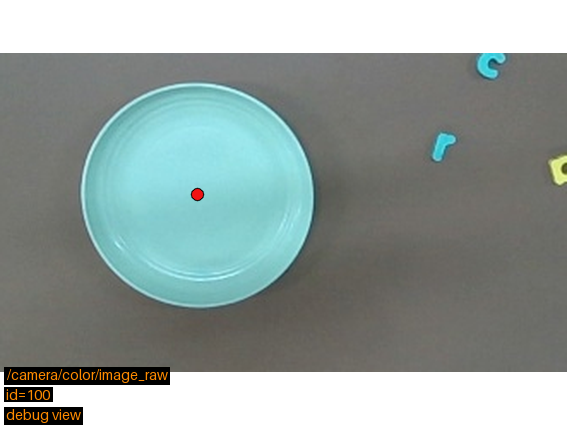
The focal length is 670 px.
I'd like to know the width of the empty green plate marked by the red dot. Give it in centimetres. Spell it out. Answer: Twenty centimetres.
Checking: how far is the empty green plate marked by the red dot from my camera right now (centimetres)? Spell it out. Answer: Fifty-nine centimetres.
